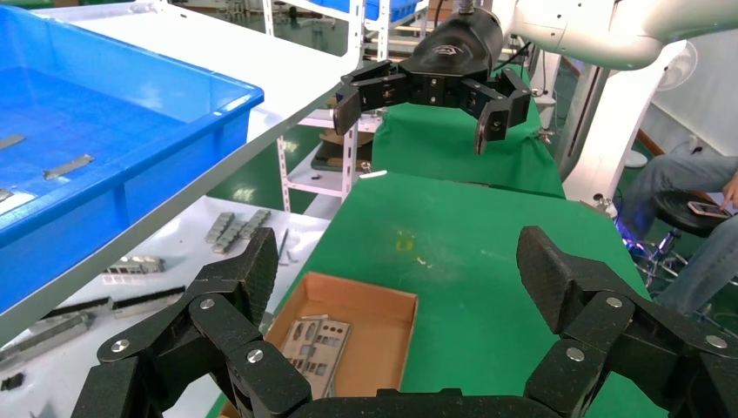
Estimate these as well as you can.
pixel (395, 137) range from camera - 140.5 cm.
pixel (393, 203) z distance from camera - 86.2 cm.
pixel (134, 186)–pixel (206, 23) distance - 61.7 cm.
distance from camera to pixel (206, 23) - 76.8 cm.
